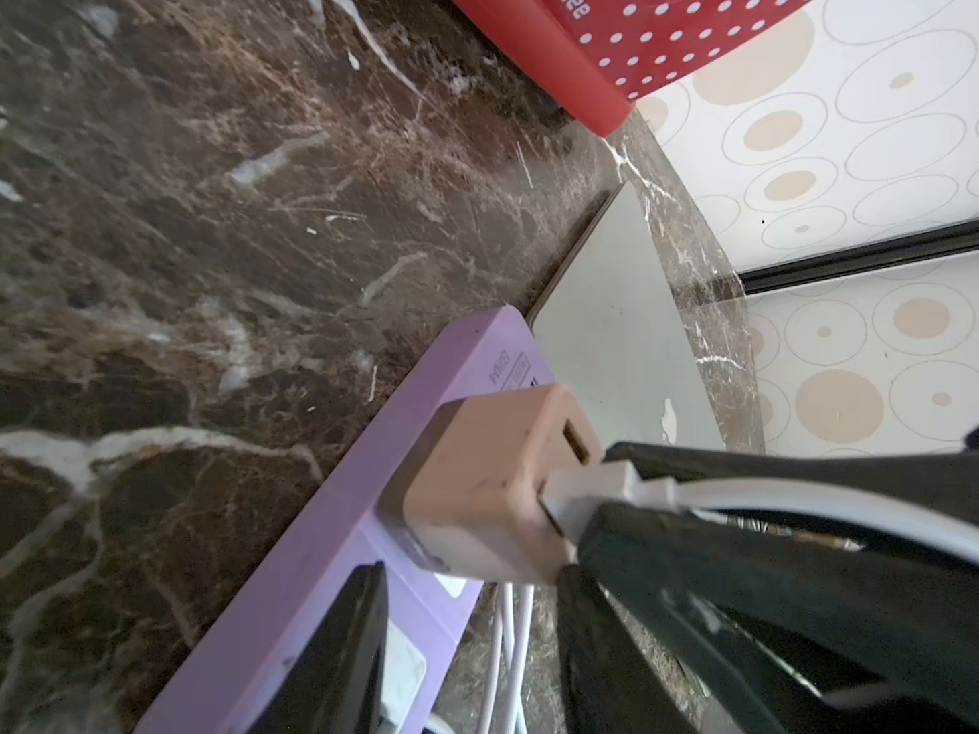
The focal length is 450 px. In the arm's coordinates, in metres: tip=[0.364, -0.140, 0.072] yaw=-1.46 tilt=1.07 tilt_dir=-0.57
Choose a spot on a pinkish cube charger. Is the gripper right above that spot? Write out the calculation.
Pinkish cube charger: at (491, 482)
Where the gripper would land: (310, 554)
Offset right in the picture ≈ -0.002 m
Offset up in the picture ≈ 0.019 m
Picture right, in the arm's axes = (cos(yaw), sin(yaw)) = (cos(-1.46), sin(-1.46)) = (0.111, -0.994)
Picture up, in the arm's axes = (-sin(yaw), cos(yaw)) = (0.994, 0.111)
Move = offset right × picture right + offset up × picture up = -0.002 × (0.111, -0.994) + 0.019 × (0.994, 0.111) = (0.019, 0.004) m
Target = tip + move = (0.364, -0.140) + (0.019, 0.004) = (0.383, -0.136) m
Distance to move = √(0.019² + 0.004²) = 0.019 m
Lined up (within 0.02 m)? 0.019 < 0.02, so yes
